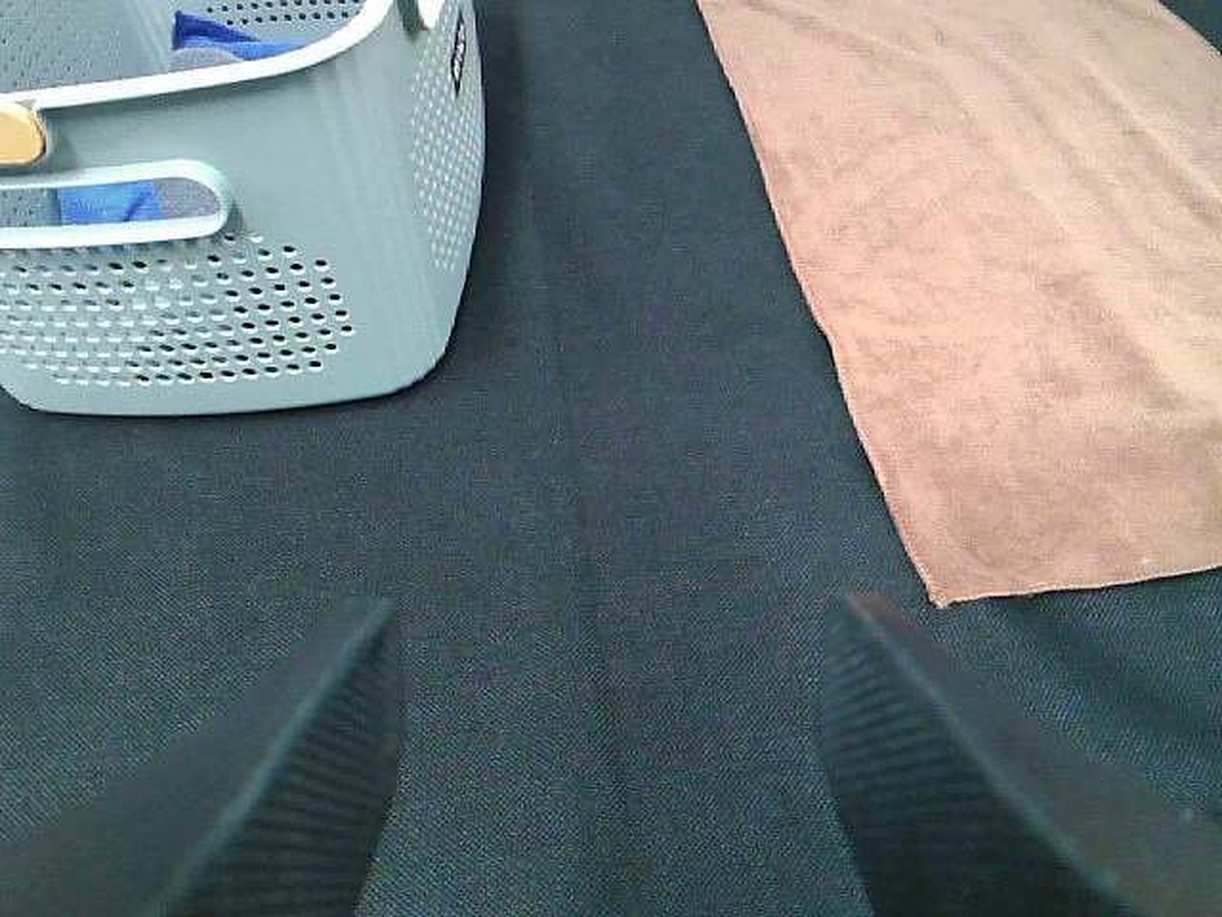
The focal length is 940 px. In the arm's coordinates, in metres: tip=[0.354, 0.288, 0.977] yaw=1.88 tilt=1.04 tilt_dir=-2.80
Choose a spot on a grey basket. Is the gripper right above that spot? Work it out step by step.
Grey basket: pixel (251, 251)
Going straight down, the gripper lands: below the picture
Error right in the picture ≈ -0.145 m
Error up in the picture ≈ 0.234 m
Picture right, in the arm's axes = (cos(yaw), sin(yaw)) = (cos(1.88), sin(1.88)) = (-0.304, 0.953)
Picture up, in the arm's axes = (-sin(yaw), cos(yaw)) = (-0.953, -0.304)
Move = error right × picture right + error up × picture up = -0.145 × (-0.304, 0.953) + 0.234 × (-0.953, -0.304) = (-0.179, -0.209) m
Goal = tip + move = (0.354, 0.288) + (-0.179, -0.209) = (0.175, 0.079) m
Distance to move = √((-0.179)² + (-0.209)²) = 0.275 m
Lined up (within 0.02 m)? 0.275 ≥ 0.02, so no
